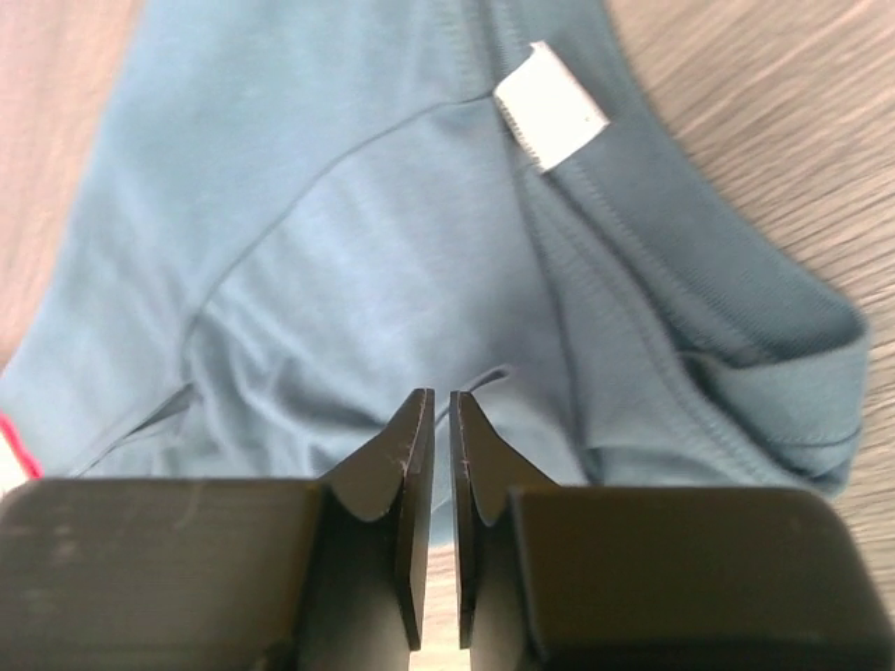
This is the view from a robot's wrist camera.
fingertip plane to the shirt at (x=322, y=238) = 75 mm
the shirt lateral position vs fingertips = left: 45 mm
